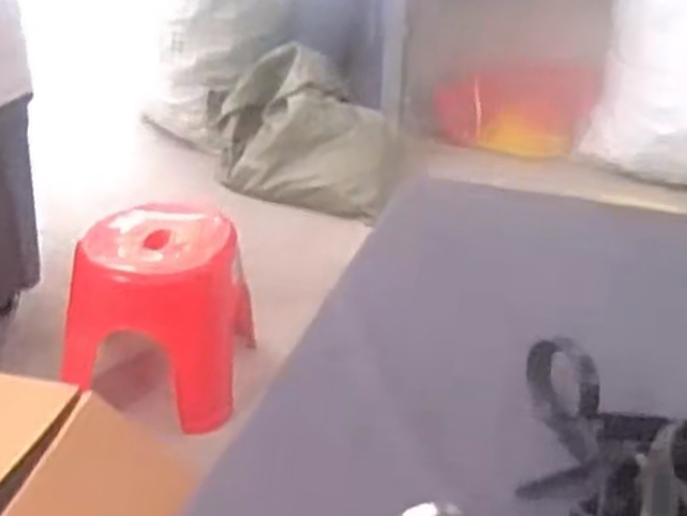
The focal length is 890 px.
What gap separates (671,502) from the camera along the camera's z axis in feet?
1.733

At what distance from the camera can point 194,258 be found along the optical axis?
1386 mm

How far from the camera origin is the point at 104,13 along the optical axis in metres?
2.516

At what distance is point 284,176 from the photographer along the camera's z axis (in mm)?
2136

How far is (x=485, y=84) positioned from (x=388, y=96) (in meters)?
0.405

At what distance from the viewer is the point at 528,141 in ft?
8.327

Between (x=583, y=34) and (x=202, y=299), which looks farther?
(x=583, y=34)

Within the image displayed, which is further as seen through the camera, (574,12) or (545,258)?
(574,12)

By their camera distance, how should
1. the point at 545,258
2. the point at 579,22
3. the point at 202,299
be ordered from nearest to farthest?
1. the point at 545,258
2. the point at 202,299
3. the point at 579,22

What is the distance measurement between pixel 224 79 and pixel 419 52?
2.239 feet

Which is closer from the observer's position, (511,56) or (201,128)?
(201,128)

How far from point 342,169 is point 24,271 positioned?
0.786 metres

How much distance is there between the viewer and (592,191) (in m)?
2.378

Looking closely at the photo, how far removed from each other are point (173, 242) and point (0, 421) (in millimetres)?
368

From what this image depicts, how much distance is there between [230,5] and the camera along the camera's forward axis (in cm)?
223.8

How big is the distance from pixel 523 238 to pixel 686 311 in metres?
0.180

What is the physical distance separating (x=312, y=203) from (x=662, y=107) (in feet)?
2.877

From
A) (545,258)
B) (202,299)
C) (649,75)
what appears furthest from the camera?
(649,75)

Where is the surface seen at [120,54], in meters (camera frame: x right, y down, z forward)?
(-0.644, -0.587, 2.546)

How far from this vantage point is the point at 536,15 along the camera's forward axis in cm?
247.1

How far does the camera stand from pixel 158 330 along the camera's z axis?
138.6cm

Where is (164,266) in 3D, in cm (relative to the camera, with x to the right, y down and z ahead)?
(-27.9, 1.3, 137.7)

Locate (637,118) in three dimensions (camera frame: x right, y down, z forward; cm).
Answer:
(71.4, -34.0, 218.0)
